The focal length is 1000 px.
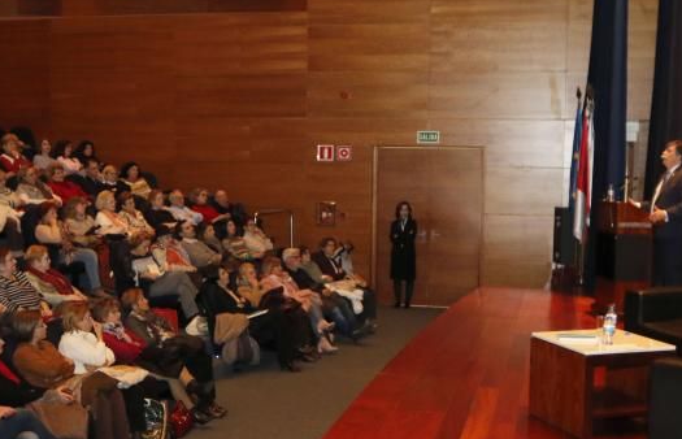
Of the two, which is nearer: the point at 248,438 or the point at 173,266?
the point at 248,438

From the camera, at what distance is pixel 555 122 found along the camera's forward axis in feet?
35.3

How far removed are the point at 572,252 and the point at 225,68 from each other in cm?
454

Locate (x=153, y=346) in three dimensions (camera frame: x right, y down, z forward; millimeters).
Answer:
(-1093, 741, 5805)

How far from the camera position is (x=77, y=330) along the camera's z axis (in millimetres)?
5322

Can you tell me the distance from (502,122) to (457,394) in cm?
618

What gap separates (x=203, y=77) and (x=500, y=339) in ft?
20.2

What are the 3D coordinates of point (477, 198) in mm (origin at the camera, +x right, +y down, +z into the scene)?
(1508, -234, 11093)

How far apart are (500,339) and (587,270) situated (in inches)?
104

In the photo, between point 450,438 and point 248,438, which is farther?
point 248,438

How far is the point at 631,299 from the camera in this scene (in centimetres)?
567

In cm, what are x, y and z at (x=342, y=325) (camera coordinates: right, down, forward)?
(1, 94, 879)

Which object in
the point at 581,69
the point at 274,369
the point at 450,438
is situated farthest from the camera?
the point at 581,69

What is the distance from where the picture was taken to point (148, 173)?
37.4 feet

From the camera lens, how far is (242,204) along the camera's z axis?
36.6 feet

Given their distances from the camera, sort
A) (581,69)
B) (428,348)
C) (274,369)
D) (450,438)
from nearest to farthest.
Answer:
(450,438) → (428,348) → (274,369) → (581,69)

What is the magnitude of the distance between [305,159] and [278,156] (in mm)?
322

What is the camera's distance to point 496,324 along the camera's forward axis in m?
7.21

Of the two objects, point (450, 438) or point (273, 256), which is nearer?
point (450, 438)

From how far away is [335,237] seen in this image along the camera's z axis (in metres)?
11.4

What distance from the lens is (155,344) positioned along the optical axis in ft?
19.4

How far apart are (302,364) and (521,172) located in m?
4.25

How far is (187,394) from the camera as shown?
581cm
